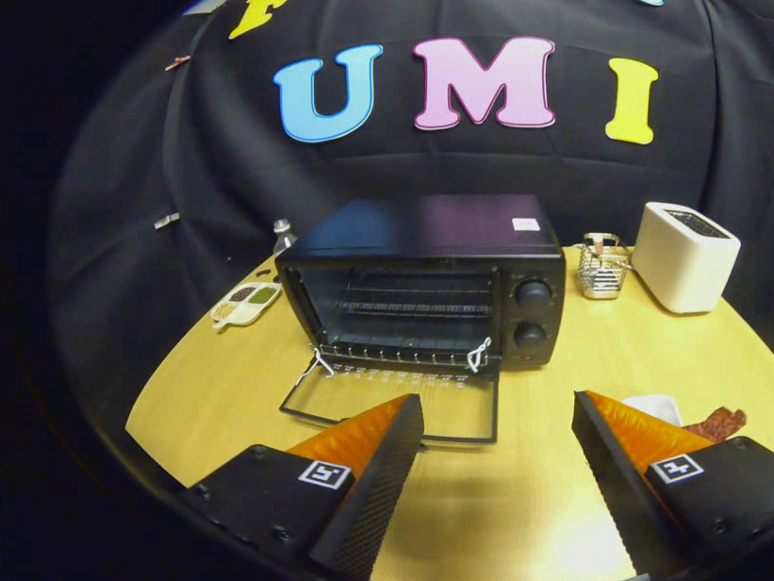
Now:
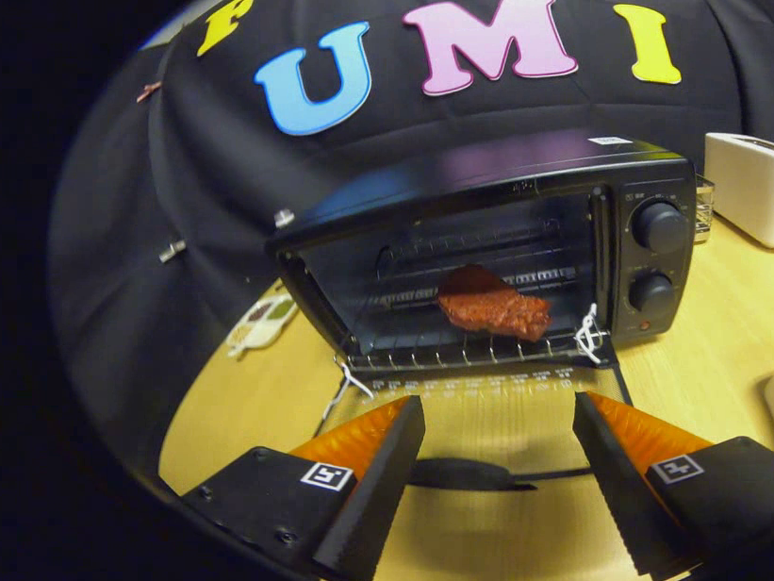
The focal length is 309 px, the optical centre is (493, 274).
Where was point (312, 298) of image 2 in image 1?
[301, 300]
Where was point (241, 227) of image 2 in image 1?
[234, 213]
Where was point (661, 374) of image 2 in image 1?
[535, 393]
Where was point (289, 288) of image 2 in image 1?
[286, 289]
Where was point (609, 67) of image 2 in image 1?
[584, 123]
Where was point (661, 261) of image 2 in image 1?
[535, 318]
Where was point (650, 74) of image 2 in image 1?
[623, 132]
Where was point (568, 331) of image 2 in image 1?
[467, 351]
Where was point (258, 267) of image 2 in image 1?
[243, 251]
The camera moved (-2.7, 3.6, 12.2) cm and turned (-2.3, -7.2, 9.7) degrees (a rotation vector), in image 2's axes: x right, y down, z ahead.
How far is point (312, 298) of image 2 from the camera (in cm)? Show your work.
Same point in image 1: (301, 300)
Lens distortion: too large to triangulate
Depth by eye ≈ 23.5 cm
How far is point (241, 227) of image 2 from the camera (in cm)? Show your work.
Same point in image 1: (234, 213)
Lens distortion: too large to triangulate
Depth by eye ≈ 65.9 cm
